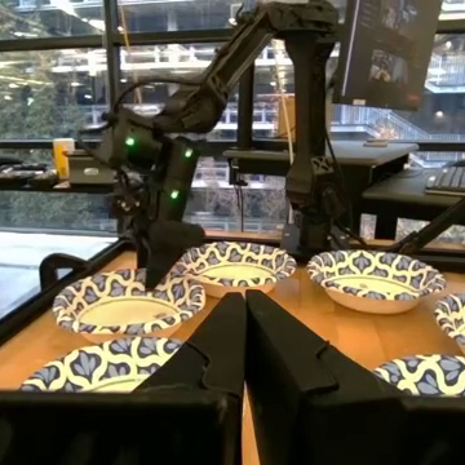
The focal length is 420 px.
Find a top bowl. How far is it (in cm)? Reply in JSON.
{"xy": [361, 277], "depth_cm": 65.1}
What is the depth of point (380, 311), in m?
0.539
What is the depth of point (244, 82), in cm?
131.3
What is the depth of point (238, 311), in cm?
8.9
